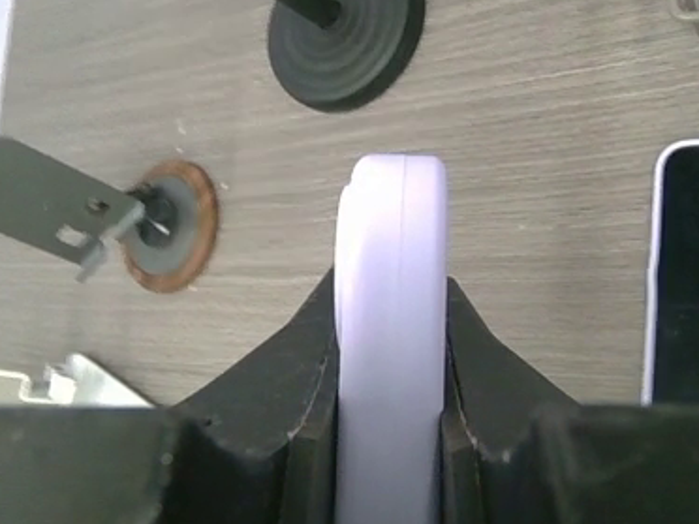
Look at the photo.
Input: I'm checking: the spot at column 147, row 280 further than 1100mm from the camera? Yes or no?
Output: no
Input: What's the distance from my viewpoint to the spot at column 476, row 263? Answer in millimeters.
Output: Approximately 388mm.
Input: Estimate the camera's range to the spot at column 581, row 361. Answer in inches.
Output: The spot at column 581, row 361 sits about 13.8in away.
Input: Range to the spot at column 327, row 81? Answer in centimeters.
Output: 43.7cm or so.
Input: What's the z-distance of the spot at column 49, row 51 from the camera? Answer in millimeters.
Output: It's 640mm away.
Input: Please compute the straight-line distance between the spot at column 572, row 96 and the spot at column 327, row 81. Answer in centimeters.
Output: The distance is about 14.8cm.
